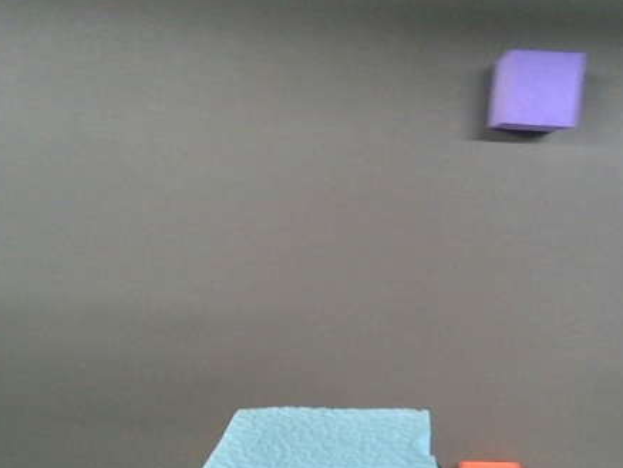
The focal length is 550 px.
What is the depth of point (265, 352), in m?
0.596
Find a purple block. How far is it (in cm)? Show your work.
Pixel: (538, 86)
Edge pixels: (534, 129), (539, 51)
Span in the image = √((539 - 534)² + (129 - 51)²) = 78 px
Real span ≈ 6.4 cm
Depth = focal length × real span / span in the image = 550 × 6.4 / 78 = 45.1 cm
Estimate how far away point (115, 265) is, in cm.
58.2
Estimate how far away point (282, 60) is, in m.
0.528
